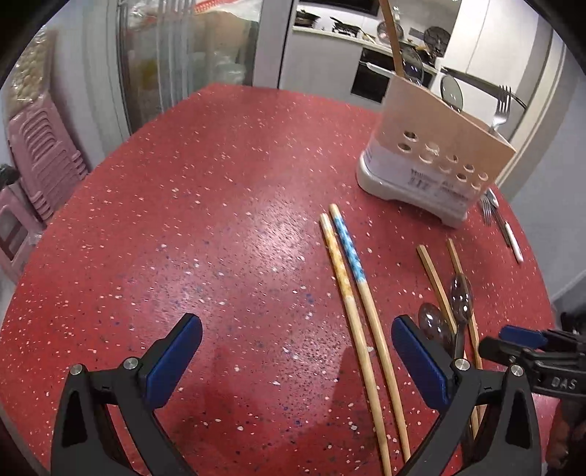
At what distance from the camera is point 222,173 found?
0.18 metres

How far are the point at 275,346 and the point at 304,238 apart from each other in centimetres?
7.3

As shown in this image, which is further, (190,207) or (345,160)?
(345,160)

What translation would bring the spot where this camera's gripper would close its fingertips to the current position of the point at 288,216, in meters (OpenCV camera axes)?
(-0.005, -0.059, 0.030)

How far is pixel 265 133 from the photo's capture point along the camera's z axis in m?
0.23

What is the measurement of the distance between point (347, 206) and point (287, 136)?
12.4 centimetres

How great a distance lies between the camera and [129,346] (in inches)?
3.54

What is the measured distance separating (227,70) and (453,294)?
0.76 metres

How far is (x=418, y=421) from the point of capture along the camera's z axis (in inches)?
3.40

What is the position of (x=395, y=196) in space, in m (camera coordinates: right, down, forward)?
(0.091, -0.049, 0.189)

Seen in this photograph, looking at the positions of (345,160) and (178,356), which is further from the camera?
(345,160)

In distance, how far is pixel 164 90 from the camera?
1.589ft

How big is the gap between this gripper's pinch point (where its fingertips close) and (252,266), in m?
0.04

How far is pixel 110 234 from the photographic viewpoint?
0.13 meters

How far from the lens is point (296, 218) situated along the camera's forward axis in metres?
0.16

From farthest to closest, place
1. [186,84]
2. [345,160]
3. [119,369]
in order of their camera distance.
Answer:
[186,84] → [345,160] → [119,369]

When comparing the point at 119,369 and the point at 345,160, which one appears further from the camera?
the point at 345,160

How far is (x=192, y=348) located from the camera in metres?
0.09

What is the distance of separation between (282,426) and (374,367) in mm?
57

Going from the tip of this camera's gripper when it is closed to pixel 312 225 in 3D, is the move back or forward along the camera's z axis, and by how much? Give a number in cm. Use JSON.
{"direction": "forward", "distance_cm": 2.8}

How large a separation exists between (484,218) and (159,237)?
352mm

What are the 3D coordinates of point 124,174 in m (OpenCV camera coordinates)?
(-0.171, -0.076, 0.168)

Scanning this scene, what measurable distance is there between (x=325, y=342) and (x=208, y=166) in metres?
0.17

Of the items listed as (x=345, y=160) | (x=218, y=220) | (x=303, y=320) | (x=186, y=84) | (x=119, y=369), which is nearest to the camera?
(x=119, y=369)

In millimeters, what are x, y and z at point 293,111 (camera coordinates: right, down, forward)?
(-3, -208, 295)

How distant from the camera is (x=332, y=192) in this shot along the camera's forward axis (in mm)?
184

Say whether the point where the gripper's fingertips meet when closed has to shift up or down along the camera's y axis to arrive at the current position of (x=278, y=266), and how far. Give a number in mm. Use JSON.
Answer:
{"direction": "up", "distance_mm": 25}
